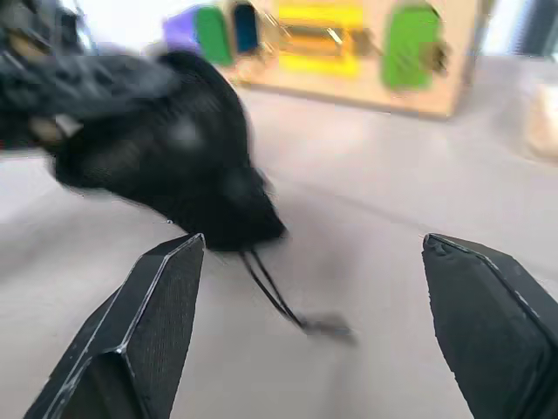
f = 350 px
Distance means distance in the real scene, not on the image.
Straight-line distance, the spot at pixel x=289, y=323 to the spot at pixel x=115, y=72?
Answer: 14.7 cm.
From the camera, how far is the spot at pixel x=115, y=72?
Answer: 16.0 cm.
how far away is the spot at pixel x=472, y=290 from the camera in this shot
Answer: 7.4 cm.
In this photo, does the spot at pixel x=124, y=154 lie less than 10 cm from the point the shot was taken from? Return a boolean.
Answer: False
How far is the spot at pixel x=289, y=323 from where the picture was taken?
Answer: 17.2 cm.
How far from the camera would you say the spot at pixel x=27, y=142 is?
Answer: 16.5 cm.
